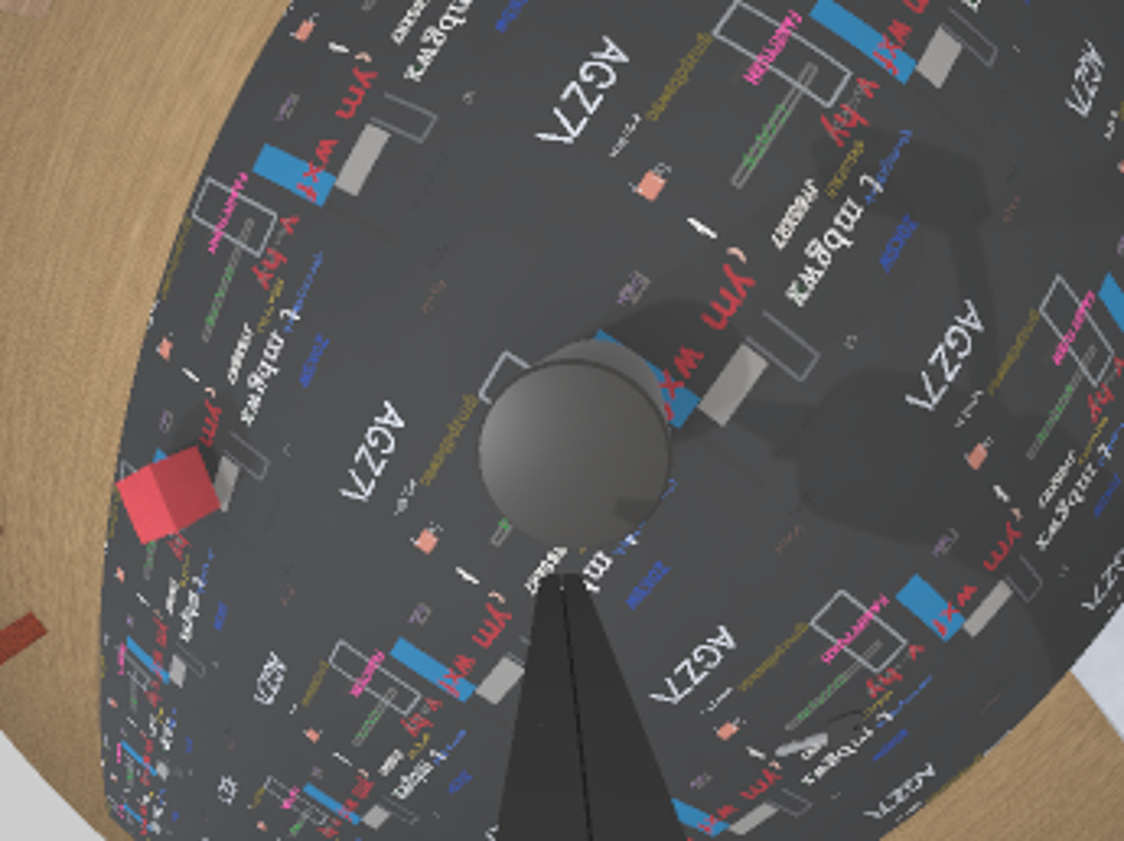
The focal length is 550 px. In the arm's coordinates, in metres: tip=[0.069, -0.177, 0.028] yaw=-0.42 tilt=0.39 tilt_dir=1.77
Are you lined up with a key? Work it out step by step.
Key: pixel (835, 735)
Going straight down, the gripper lands at: (577, 525)
Gap right in the picture ≈ 0.136 m
Gap up in the picture ≈ -0.145 m
Picture right, in the arm's axes = (cos(yaw), sin(yaw)) = (cos(-0.42), sin(-0.42)) = (0.913, -0.408)
Picture up, in the arm's axes = (-sin(yaw), cos(yaw)) = (0.408, 0.913)
Move = gap right × picture right + gap up × picture up = 0.136 × (0.913, -0.408) + (-0.145) × (0.408, 0.913) = (0.065, -0.188) m
Goal = tip + move = (0.069, -0.177) + (0.065, -0.188) = (0.134, -0.365) m
Length of the move = √(0.065² + (-0.188)²) = 0.199 m
Lined up (within 0.02 m)? 0.199 ≥ 0.02, so no
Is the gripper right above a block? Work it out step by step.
Block: pixel (167, 493)
Going straight down, the gripper lands at: (577, 525)
Gap right in the picture ≈ -0.209 m
Gap up in the picture ≈ -0.021 m, ignoring height (the point only appears above the landing spot because of the viewpoint)
Picture right, in the arm's axes = (cos(yaw), sin(yaw)) = (cos(-0.42), sin(-0.42)) = (0.913, -0.408)
Picture up, in the arm's axes = (-sin(yaw), cos(yaw)) = (0.408, 0.913)
Move = gap right × picture right + gap up × picture up = -0.209 × (0.913, -0.408) + (-0.021) × (0.408, 0.913) = (-0.199, 0.066) m
Goal = tip + move = (0.069, -0.177) + (-0.199, 0.066) = (-0.130, -0.111) m
Length of the move = √((-0.199)² + 0.066²) = 0.210 m
Lined up (within 0.02 m)? 0.210 ≥ 0.02, so no
